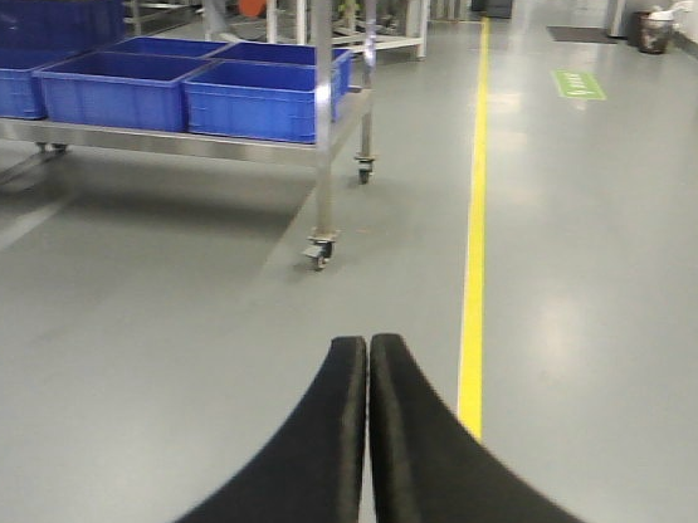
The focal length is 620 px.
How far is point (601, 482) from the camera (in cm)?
128.3
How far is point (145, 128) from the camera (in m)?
2.009
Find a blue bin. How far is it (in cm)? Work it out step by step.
Pixel: (102, 88)
Endpoints: (42, 83), (182, 95)
Size in the image = sqrt((182 - 42)**2 + (95 - 83)**2) = 141 px
Real size ~ 45.7 cm
Distance from the camera = focal length * real size / size in the image = 620 * 45.7 / 141 = 201.0 cm
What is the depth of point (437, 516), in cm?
6.2
